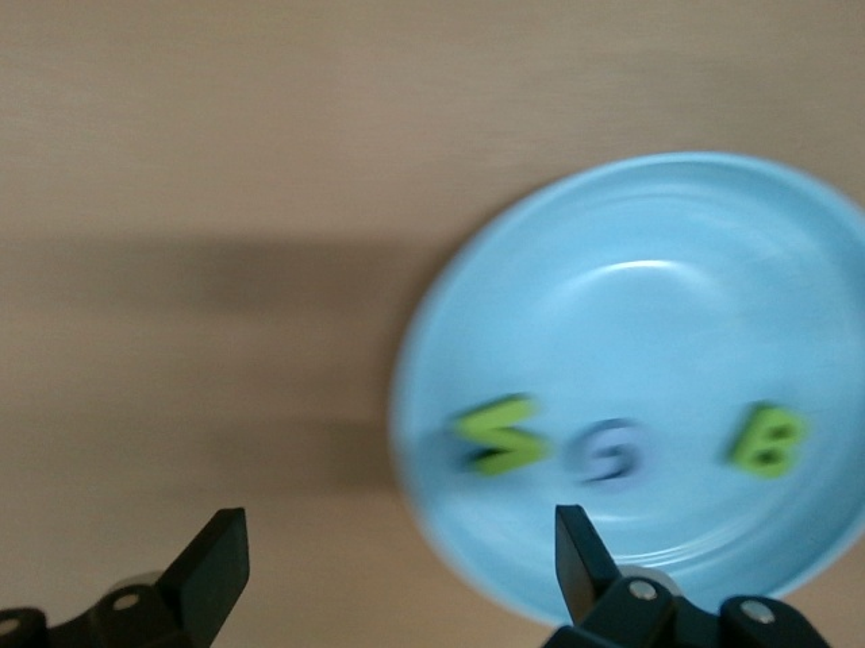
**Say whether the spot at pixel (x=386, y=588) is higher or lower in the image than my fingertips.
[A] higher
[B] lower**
B

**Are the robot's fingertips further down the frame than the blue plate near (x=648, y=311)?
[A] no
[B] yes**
B

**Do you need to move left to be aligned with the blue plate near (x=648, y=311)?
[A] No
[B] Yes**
A

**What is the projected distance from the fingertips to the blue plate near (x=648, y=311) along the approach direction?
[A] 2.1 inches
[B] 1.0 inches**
A

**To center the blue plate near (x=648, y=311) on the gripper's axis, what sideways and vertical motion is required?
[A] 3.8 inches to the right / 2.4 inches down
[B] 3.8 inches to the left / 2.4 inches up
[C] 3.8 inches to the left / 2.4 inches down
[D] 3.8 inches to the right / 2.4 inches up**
D

